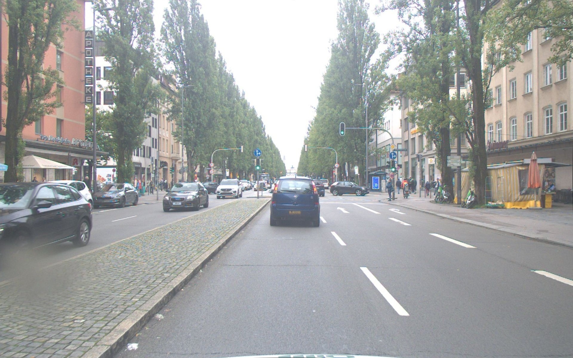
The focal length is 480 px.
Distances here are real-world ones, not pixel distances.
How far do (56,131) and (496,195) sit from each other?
35610 mm

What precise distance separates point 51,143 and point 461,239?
38.2m

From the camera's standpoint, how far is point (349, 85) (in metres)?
73.3

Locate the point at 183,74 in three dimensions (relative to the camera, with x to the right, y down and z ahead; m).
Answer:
(-16.41, -14.84, 73.55)

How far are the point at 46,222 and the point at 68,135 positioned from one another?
125ft

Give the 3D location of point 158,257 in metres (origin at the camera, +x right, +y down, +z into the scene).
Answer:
(-2.34, 1.38, 8.49)

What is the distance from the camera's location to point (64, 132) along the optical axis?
43.4 metres

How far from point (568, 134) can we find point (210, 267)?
96.8ft

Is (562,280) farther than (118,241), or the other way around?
(118,241)

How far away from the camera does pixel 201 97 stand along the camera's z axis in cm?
7627

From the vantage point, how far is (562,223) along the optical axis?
55.3 ft

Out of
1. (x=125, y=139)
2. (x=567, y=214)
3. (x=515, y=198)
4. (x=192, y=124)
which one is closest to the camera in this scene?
(x=567, y=214)

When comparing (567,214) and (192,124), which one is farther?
(192,124)

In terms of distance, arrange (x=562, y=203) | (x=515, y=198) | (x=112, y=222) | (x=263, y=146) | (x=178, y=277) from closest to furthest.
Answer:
(x=178, y=277) < (x=112, y=222) < (x=515, y=198) < (x=562, y=203) < (x=263, y=146)

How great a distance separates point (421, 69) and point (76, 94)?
1258 inches

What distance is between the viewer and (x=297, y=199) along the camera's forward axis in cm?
1533

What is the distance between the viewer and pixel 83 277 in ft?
22.3

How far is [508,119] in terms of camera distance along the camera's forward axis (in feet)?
129

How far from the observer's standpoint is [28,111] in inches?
1081

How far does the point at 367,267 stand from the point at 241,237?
4839mm

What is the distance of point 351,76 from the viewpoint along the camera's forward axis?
7331cm

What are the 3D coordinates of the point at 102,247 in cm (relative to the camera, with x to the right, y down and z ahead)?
(-392, 142, 1001)

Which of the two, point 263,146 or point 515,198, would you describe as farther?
point 263,146
